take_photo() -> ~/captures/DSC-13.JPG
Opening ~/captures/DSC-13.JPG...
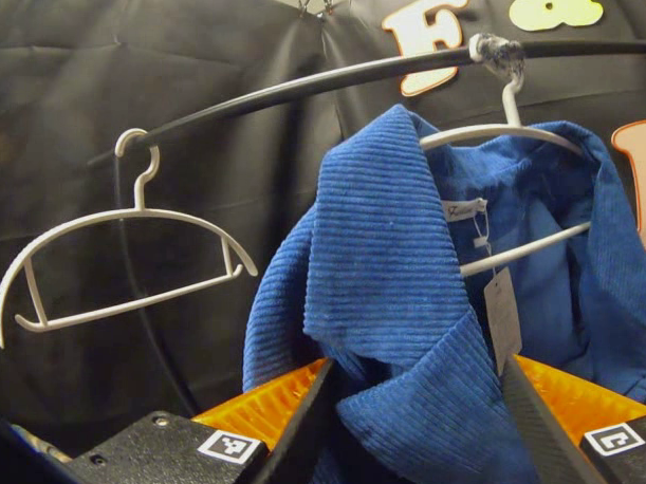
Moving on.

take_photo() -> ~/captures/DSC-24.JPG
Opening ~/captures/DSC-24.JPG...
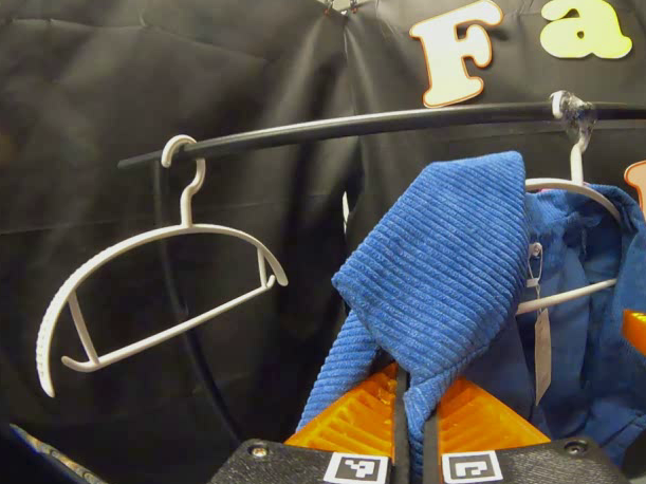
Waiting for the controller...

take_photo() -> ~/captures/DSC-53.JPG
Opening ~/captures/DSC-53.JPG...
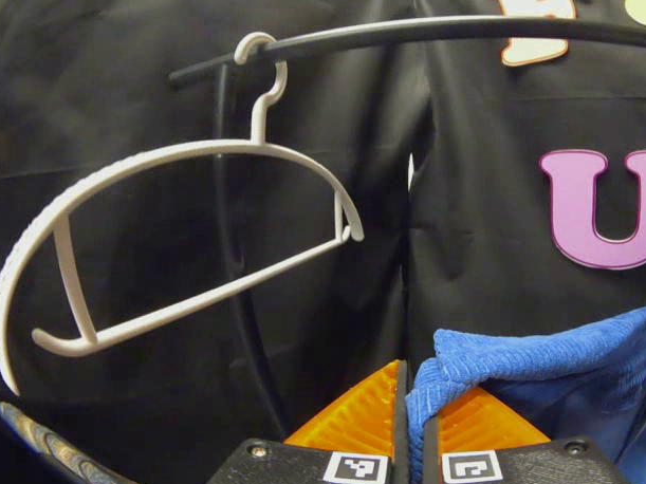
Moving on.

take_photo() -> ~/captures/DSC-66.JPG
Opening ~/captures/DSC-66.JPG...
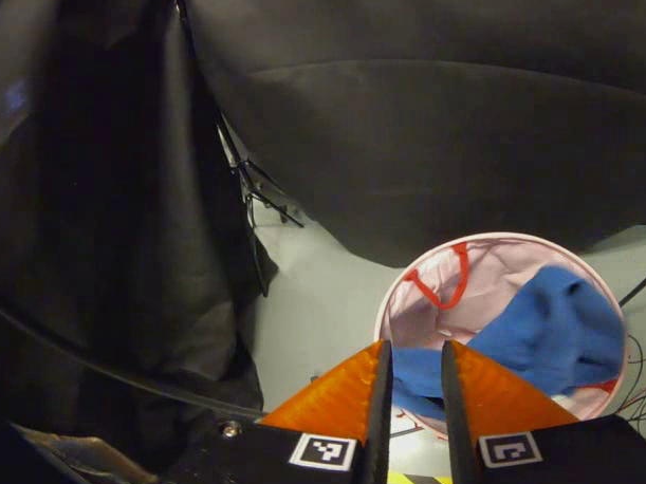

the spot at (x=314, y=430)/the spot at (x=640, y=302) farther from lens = The spot at (x=640, y=302)
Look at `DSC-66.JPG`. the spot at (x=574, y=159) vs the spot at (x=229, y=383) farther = The spot at (x=229, y=383)
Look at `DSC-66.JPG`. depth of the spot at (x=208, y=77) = 66.6 centimeters
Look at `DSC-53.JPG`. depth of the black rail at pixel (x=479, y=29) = 15.1 centimeters
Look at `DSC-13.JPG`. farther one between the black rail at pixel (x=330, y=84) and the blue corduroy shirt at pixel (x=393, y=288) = The black rail
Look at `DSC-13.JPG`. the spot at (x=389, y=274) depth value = 13.5 centimeters
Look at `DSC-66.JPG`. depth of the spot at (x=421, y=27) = 43.5 centimeters
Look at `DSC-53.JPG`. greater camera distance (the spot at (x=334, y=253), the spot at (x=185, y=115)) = The spot at (x=334, y=253)
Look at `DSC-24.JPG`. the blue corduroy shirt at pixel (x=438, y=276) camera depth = 11.3 centimeters
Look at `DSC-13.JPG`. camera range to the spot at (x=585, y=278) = 22.2 centimeters
